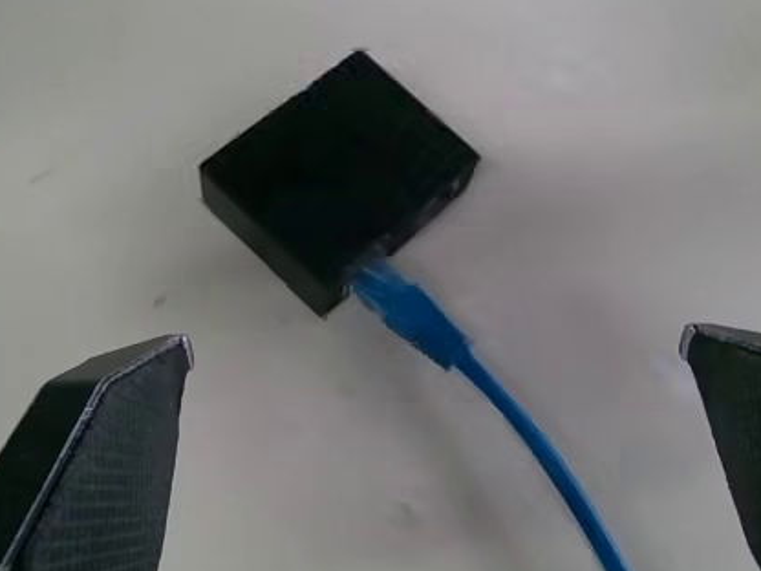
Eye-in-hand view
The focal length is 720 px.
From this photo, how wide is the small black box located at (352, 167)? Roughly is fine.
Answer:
Roughly 2 in.
